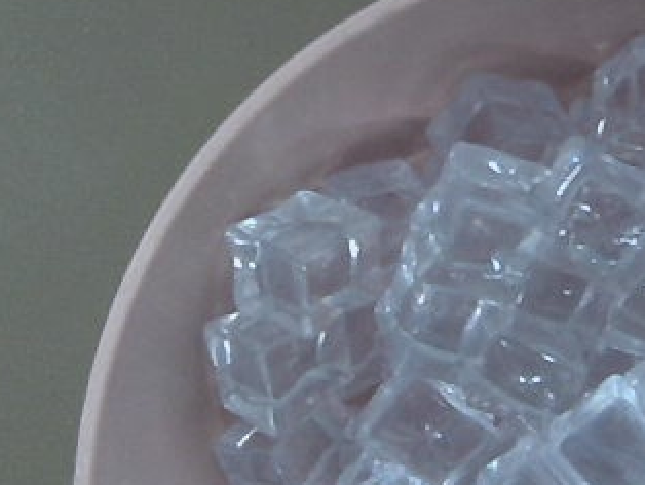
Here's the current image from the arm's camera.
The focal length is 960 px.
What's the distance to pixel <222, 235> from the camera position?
approximately 0.187m
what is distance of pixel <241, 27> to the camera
approximately 0.270m
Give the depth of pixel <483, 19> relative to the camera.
approximately 0.173m
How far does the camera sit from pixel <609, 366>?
approximately 0.193m
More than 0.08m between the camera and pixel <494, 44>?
yes
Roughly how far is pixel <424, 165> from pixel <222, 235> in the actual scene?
approximately 0.046m
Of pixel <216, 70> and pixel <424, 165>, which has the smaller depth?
pixel <424, 165>
